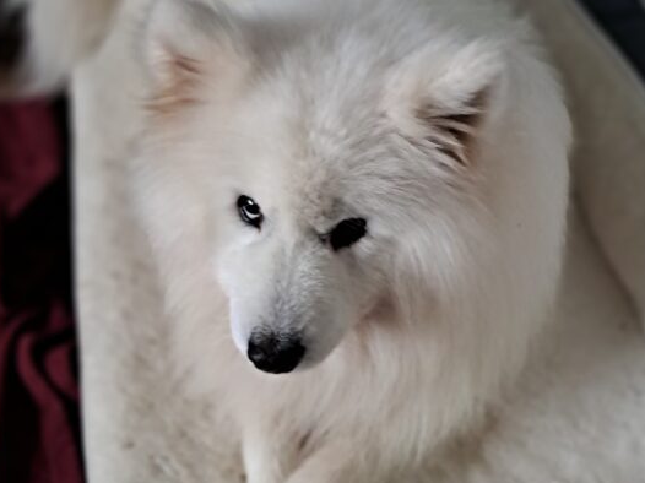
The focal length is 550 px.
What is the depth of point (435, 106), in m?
0.41
